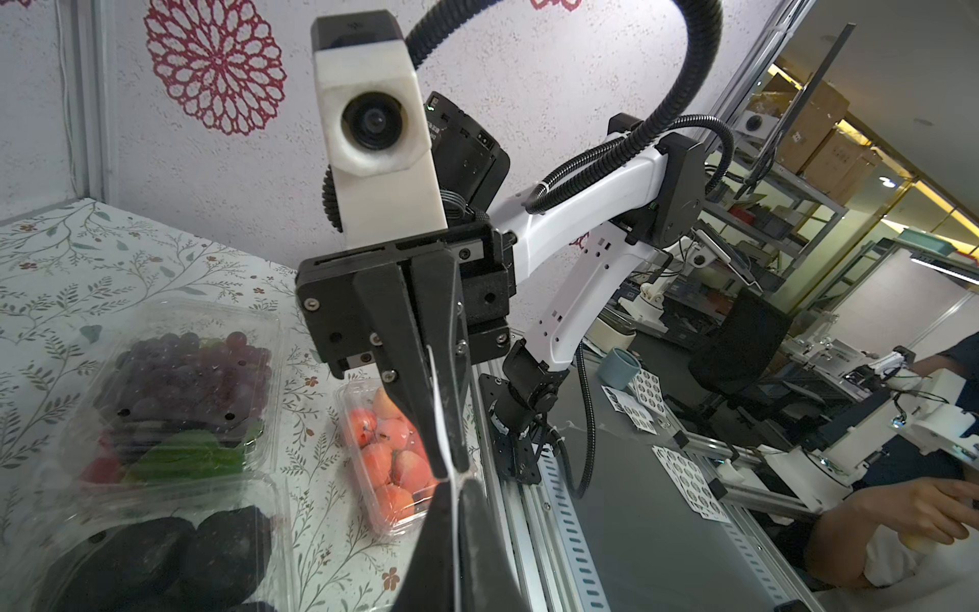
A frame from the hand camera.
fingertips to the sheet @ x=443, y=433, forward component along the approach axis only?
0.8 in
